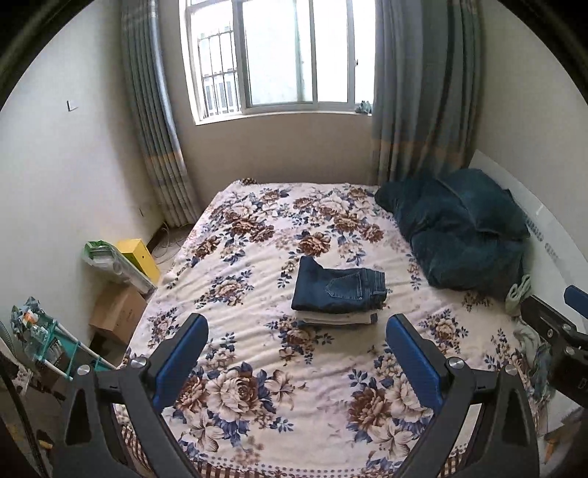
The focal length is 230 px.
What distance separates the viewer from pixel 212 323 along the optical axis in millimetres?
766

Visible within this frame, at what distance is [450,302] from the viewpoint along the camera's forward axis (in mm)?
774

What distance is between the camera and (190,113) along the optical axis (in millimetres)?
1371

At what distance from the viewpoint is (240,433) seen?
1.568ft

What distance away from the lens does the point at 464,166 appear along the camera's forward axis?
50.26 inches

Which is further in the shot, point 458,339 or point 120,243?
point 120,243

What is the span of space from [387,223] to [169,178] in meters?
1.719

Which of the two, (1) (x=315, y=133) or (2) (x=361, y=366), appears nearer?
(2) (x=361, y=366)

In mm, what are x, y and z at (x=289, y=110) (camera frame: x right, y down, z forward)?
(-45, -1028, 1420)

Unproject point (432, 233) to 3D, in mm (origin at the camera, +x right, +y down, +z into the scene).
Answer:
(614, -79, 879)

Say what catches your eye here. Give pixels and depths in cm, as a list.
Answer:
- folded pale garment [336,318]: 70.4 cm
- floral bed [257,386]: 59.9 cm
- yellow box [139,254]: 134.5 cm

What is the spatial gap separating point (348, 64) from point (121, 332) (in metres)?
2.369

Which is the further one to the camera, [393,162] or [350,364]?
[393,162]

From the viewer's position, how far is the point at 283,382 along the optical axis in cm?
60.9

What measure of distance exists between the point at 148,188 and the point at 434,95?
2.430m

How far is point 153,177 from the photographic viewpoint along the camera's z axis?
5.285 ft

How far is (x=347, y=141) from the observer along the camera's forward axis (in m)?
1.452

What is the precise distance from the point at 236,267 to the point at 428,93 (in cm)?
162.3
